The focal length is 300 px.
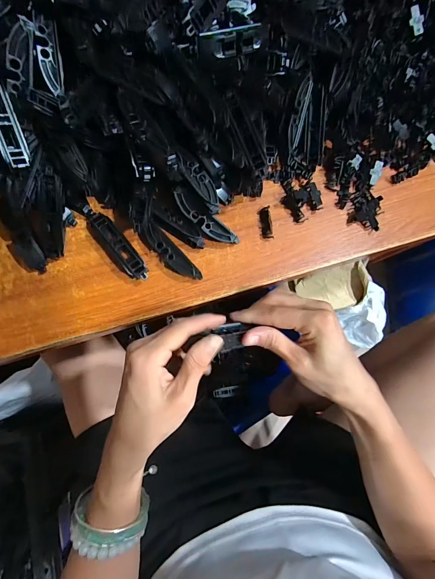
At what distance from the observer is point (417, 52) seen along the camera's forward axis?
307 mm

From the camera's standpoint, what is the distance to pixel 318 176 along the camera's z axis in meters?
0.344

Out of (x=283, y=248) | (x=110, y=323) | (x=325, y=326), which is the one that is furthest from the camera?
(x=283, y=248)

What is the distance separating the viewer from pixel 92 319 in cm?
29.1

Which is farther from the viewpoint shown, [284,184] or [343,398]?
[284,184]

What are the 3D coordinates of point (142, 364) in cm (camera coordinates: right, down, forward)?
(-5.3, 5.3, 21.5)

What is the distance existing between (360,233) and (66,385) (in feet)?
1.426

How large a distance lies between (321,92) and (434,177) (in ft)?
0.556

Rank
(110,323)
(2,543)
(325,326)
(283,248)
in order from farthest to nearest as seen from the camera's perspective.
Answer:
1. (2,543)
2. (283,248)
3. (110,323)
4. (325,326)

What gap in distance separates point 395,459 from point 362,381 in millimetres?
77

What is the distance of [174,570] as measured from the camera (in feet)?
0.990

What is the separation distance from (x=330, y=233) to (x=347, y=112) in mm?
124

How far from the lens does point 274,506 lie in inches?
12.72

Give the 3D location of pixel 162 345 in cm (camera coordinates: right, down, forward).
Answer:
(-4.1, 4.2, 22.6)

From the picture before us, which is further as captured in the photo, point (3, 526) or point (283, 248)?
point (3, 526)

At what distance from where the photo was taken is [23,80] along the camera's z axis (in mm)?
242

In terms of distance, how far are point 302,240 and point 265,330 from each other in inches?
4.90

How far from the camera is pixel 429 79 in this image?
0.314 m

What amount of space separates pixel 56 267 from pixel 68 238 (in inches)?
1.25

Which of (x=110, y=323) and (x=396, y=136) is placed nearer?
(x=110, y=323)

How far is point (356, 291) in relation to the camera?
746 mm

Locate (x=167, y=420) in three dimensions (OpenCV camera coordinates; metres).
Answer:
(-0.037, 0.096, 0.221)

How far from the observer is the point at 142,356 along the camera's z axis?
0.218 meters
